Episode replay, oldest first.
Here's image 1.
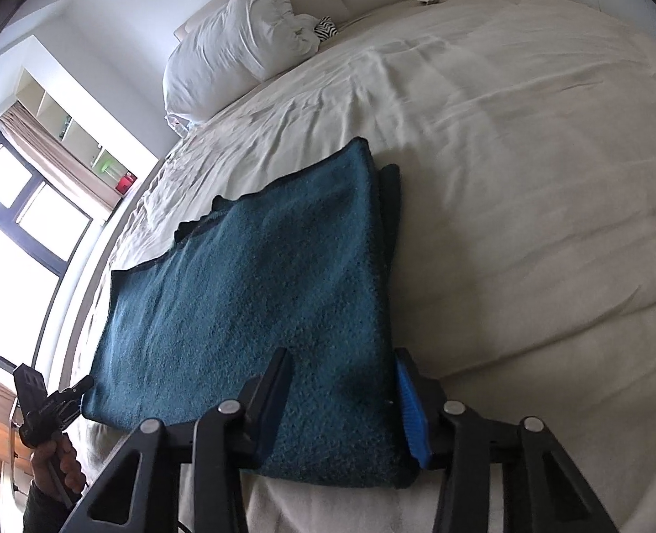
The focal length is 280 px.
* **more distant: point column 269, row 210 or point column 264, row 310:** Point column 269, row 210
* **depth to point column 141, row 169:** 1740 mm
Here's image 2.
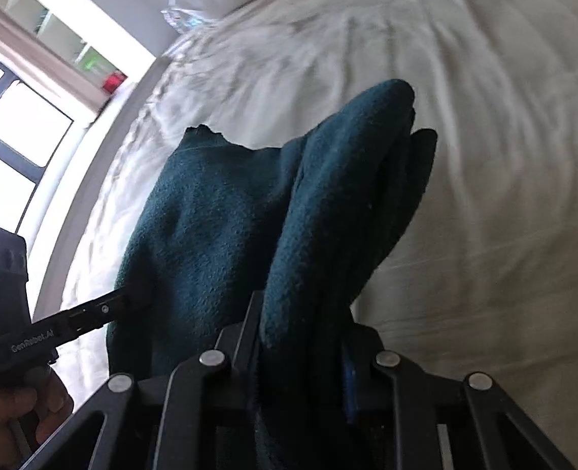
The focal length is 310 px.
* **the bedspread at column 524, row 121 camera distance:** 196 mm
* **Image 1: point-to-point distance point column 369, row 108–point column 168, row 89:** 1048 mm
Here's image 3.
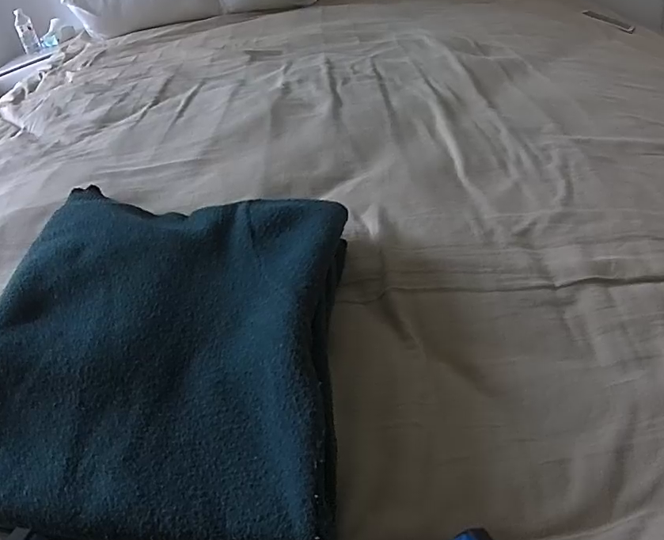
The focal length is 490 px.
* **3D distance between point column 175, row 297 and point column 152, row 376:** 55 mm
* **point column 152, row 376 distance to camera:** 237 mm
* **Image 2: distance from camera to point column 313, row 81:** 394 mm
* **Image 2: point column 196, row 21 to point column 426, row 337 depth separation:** 1303 mm
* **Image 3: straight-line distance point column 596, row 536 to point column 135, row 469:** 231 mm
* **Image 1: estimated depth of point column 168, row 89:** 849 mm
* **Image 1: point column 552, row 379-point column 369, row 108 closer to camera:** Point column 552, row 379
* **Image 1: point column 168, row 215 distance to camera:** 508 mm
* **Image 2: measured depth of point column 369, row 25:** 395 mm
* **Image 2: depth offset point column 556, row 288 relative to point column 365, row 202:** 42 mm
